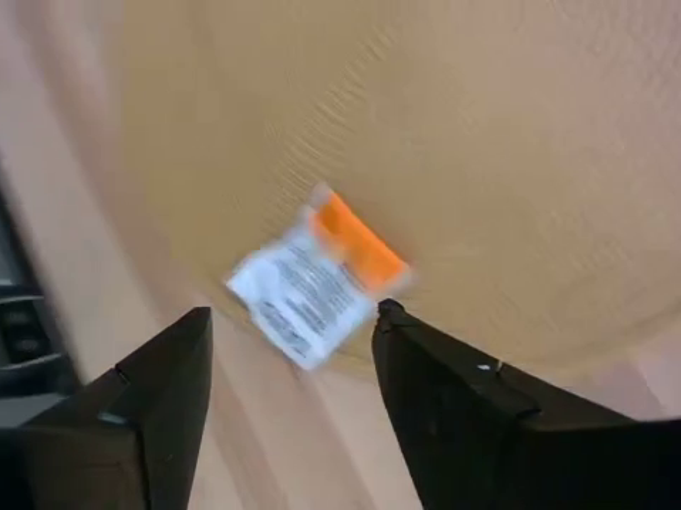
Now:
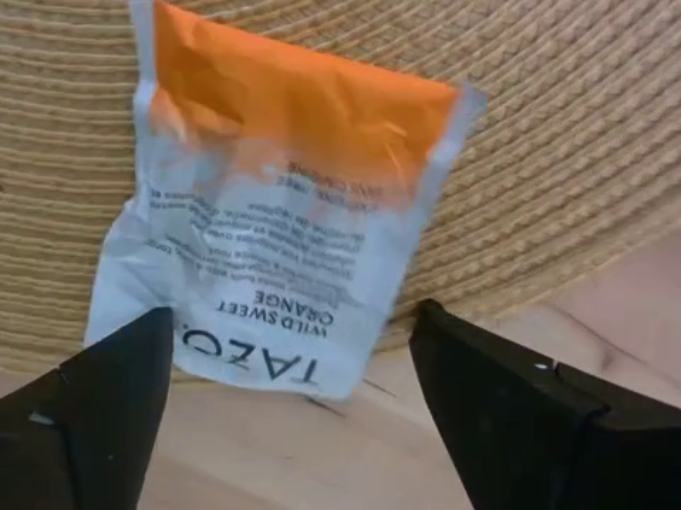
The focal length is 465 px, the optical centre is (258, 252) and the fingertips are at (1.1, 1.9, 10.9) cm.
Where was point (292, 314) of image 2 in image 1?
[311, 318]
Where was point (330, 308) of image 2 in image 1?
[326, 323]
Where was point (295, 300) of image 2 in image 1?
[315, 312]
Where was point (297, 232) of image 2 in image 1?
[333, 286]
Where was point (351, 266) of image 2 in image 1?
[344, 309]
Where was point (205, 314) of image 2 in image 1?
[278, 299]
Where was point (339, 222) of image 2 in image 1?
[349, 290]
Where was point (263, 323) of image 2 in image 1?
[298, 315]
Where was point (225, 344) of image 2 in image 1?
[277, 316]
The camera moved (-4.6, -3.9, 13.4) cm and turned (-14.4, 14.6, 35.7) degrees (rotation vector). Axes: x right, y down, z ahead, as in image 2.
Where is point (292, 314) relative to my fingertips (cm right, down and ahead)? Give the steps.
Match in image 1: (311, 318)
Lens distortion: small
Without the rotation = (311, 318) rotated by (14.4, -14.6, -35.7) degrees = (192, 200)
Shift in y = 200 − 314 = -114 px
Pixels from centre = 200 − 252 = -52 px
Depth = (focal length × move down − pixels from centre × move ahead) ÷ shift = (465 × (-3.9) − (-52) × 13.4) ÷ (-114) = (-1813.5 − (-696.8)) ÷ (-114) = -1116.7 ÷ (-114) = 9.8 cm
Right of the camera = (x − centre x) × depth ÷ focal length = (292 − 258) × 9.8 ÷ 465 = 0.7 cm
Down from the camera = (y − centre y) × depth ÷ focal length = (314 − 252) × 9.8 ÷ 465 = 1.3 cm
From the fingertips = (right, down, depth) − fingertips = (0.7, 1.3, 9.8) − (1.1, 1.9, 10.9) = (-0.4, -0.6, -1.1) cm
Would the fingertips close on that exact spot? yes
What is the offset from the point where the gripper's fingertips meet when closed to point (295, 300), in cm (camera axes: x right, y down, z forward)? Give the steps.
Match in image 1: (315, 312)
Lens distortion: small
Without the rotation = (315, 312) rotated by (14.4, -14.6, -35.7) degrees = (191, 193)
Shift in y = 193 − 300 = -107 px
Pixels from centre = 193 − 252 = -59 px
Depth = (focal length × move down − pixels from centre × move ahead) ÷ shift = (465 × (-3.9) − (-59) × 13.4) ÷ (-107) = (-1813.5 − (-790.6)) ÷ (-107) = -1022.9 ÷ (-107) = 9.6 cm
Right of the camera = (x − centre x) × depth ÷ focal length = (295 − 258) × 9.6 ÷ 465 = 0.8 cm
Down from the camera = (y − centre y) × depth ÷ focal length = (300 − 252) × 9.6 ÷ 465 = 1.0 cm
From the fingertips = (right, down, depth) − fingertips = (0.8, 1.0, 9.6) − (1.1, 1.9, 10.9) = (-0.3, -0.9, -1.3) cm
Would the fingertips close on that exact spot? maybe
